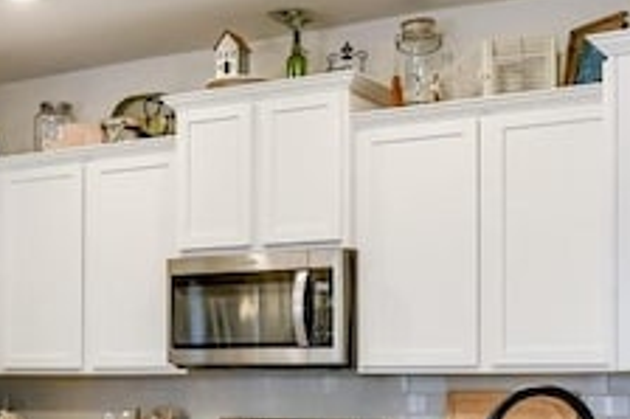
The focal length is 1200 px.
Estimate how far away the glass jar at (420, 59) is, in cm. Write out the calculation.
Endpoints: (420, 15), (420, 103)
Actual span ≈ 33.3 cm
Span in the image = 103 − 15 = 88 px
Depth = focal length × actual span / span in the image = 1200 × 33.3 / 88 = 454.1 cm
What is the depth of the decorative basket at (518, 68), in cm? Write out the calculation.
Endpoints: (486, 67), (559, 67)
Actual span ≈ 26.0 cm
Span in the image = 559 − 486 = 73 px
Depth = focal length × actual span / span in the image = 1200 × 26.0 / 73 = 427.4 cm
